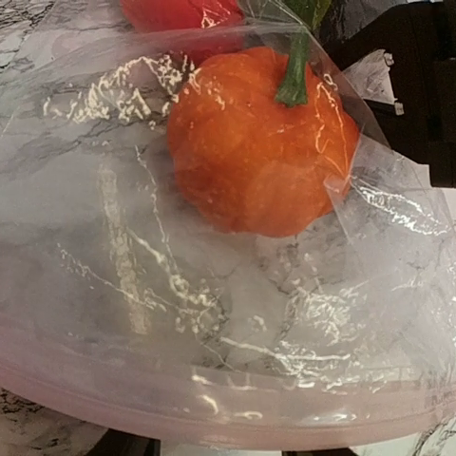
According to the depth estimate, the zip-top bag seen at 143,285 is 13 cm from the camera.
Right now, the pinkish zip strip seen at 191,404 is 3 cm from the gripper tips.
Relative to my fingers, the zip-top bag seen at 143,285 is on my left.
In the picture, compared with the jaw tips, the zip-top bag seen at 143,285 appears higher.
